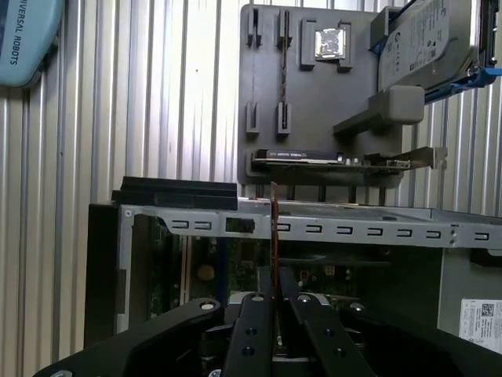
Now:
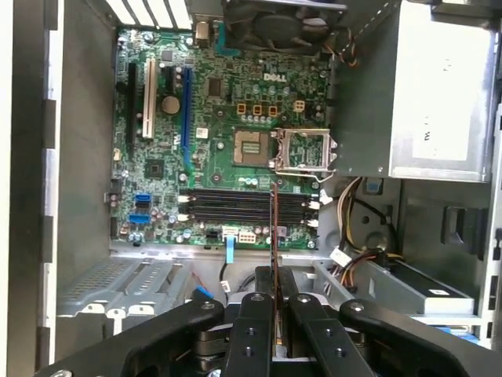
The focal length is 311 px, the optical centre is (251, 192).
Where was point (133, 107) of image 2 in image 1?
[170, 274]
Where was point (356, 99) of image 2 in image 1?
[390, 290]
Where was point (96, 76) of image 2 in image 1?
[137, 265]
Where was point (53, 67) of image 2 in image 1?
hidden
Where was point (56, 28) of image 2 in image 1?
[122, 312]
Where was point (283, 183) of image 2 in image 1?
hidden
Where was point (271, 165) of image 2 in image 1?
hidden
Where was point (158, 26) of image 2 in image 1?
hidden
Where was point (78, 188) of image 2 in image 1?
out of view
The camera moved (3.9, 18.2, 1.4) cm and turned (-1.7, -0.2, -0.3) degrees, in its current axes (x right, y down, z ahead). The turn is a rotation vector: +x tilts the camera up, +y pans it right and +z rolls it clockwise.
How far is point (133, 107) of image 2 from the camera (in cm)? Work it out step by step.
Same point in image 1: (170, 274)
Lens distortion: small
Without the rotation = (170, 274) rotated by (1.7, 0.2, 0.3) degrees = (171, 264)
Shift in y = 264 - 107 = 157 px
Pixels from centre = 264 - 192 = 72 px
Depth = (focal length * move down - pixels from centre * move ahead) / shift = (311 * 18.2 - 72 * 1.4) / 157 = (5660.2 - 100.8) / 157 = 5559.4 / 157 = 35.4 cm
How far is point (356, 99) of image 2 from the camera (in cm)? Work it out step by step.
Same point in image 1: (390, 290)
Lens distortion: small
Without the rotation = (390, 290) rotated by (1.7, 0.2, 0.3) degrees = (390, 281)
Shift in y = 281 - 99 = 182 px
Pixels from centre = 281 - 192 = 89 px
Depth = (focal length * move down - pixels from centre * move ahead) / shift = (311 * 18.2 - 89 * 1.4) / 182 = (5660.2 - 124.6) / 182 = 5535.6 / 182 = 30.4 cm
